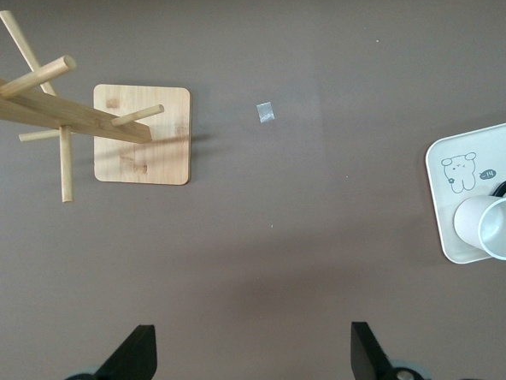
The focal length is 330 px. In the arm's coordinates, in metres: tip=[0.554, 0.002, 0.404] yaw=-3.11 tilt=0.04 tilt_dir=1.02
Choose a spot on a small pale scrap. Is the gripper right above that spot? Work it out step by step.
Small pale scrap: at (265, 109)
Going straight down, the gripper lands at: (276, 212)
Error right in the picture ≈ -0.015 m
Error up in the picture ≈ 0.172 m
Picture right, in the arm's axes = (cos(yaw), sin(yaw)) = (cos(-3.11), sin(-3.11)) = (-1.000, -0.032)
Picture up, in the arm's axes = (-sin(yaw), cos(yaw)) = (0.032, -1.000)
Move = error right × picture right + error up × picture up = -0.015 × (-1.000, -0.032) + 0.172 × (0.032, -1.000) = (0.021, -0.172) m
New position = tip + move = (0.554, 0.002) + (0.021, -0.172) = (0.575, -0.170) m
Distance to move = √(0.021² + (-0.172)²) = 0.173 m
Lined up (within 0.02 m)? 0.173 ≥ 0.02, so no
